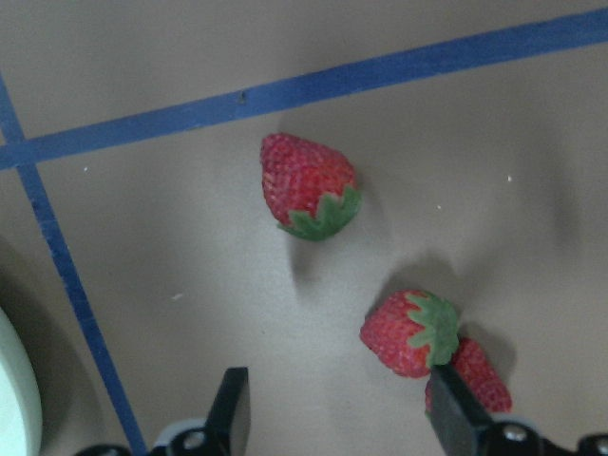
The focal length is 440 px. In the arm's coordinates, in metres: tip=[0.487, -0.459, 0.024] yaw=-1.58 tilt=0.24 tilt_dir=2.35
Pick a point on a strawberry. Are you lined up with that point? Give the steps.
Strawberry: at (311, 195)
Spot straight below the gripper: (346, 346)
Offset right in the picture ≈ -0.010 m
Offset up in the picture ≈ 0.071 m
Picture right, in the arm's axes = (cos(yaw), sin(yaw)) = (cos(-1.58), sin(-1.58)) = (-0.009, -1.000)
Picture up, in the arm's axes = (-sin(yaw), cos(yaw)) = (1.000, -0.009)
Move = offset right * picture right + offset up * picture up = -0.010 * (-0.009, -1.000) + 0.071 * (1.000, -0.009) = (0.071, 0.009) m
Goal = tip + move = (0.487, -0.459) + (0.071, 0.009) = (0.558, -0.450) m
Distance to move = sqrt(0.071^2 + 0.009^2) = 0.072 m
Lined up (within 0.02 m)? 0.072 >= 0.02, so no
